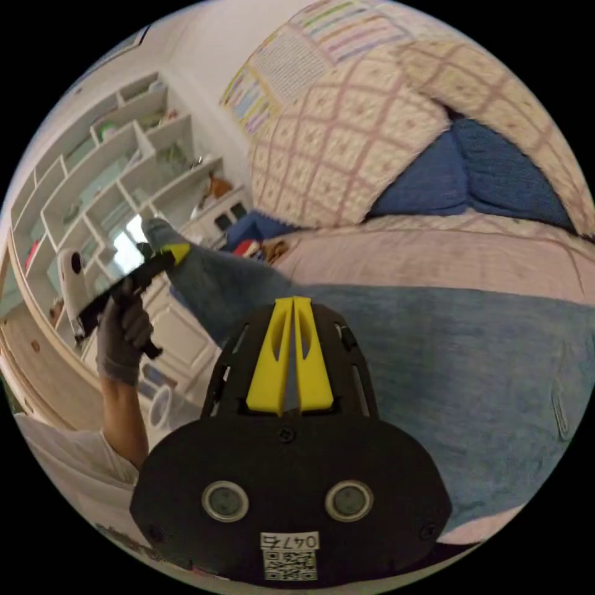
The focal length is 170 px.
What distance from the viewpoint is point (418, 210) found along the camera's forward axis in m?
0.352

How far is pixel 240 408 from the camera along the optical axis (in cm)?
5.7

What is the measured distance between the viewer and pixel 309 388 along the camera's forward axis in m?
0.065

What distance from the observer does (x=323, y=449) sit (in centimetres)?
4.1

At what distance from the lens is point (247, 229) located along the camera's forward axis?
886 mm

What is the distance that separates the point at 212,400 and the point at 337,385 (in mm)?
52

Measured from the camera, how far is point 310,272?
429 millimetres

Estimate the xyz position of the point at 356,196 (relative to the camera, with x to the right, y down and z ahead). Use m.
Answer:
(0.161, -0.301, 0.425)

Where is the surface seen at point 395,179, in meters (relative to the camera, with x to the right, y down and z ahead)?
(0.239, -0.309, 0.331)

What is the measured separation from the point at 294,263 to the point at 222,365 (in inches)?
18.20

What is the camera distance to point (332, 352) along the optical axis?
0.079 metres

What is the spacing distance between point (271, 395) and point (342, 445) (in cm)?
3.2

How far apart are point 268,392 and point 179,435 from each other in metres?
0.038

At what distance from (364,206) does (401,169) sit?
0.488 ft

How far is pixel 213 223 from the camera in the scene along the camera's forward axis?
3.668 feet

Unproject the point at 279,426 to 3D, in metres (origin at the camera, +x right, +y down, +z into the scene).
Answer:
(-0.007, 0.039, 0.047)

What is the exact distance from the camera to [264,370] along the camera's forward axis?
71 millimetres

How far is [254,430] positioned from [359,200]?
1.757ft
